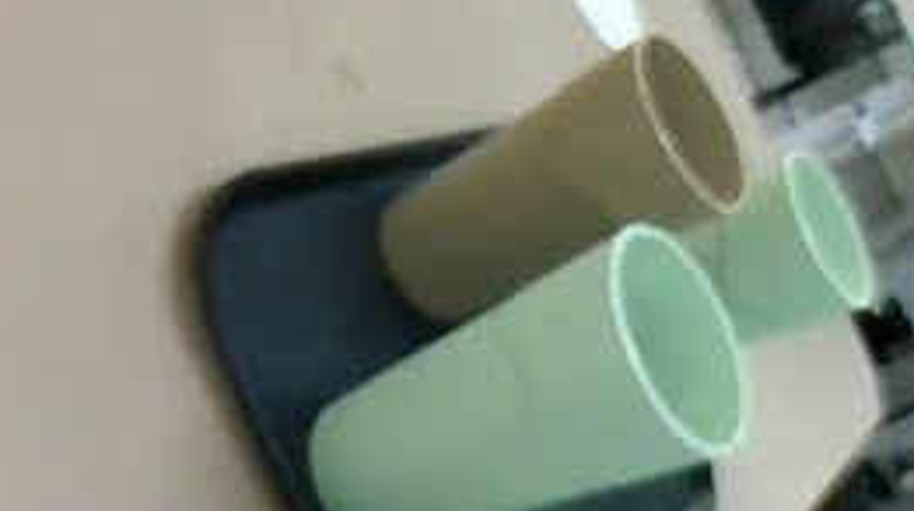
the cup at (600,383) physical width (millimeters): 71
true length of the cup at (600,383) (millimeters): 174
depth reading for the cup at (600,383) (millimeters): 414
